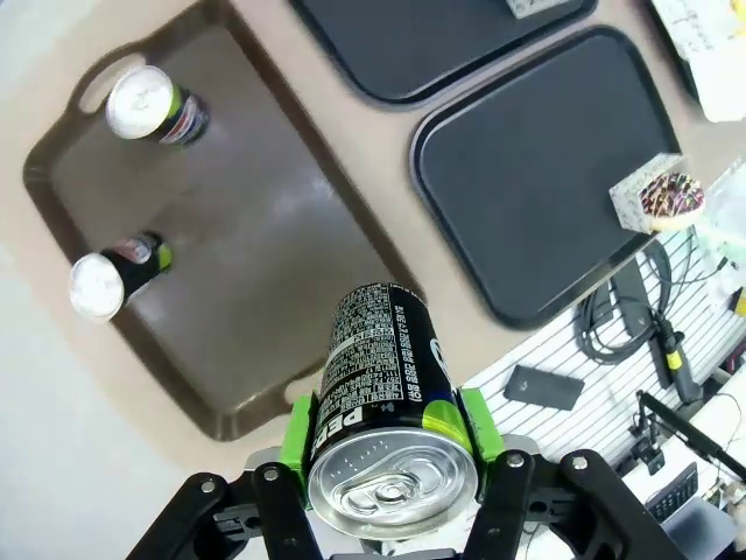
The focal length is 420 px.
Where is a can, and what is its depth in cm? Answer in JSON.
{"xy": [392, 475], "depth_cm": 10.7}
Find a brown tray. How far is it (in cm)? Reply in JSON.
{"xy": [273, 236], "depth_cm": 40.3}
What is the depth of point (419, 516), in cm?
11.2
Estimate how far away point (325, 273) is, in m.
0.420
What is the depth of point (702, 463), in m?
0.757
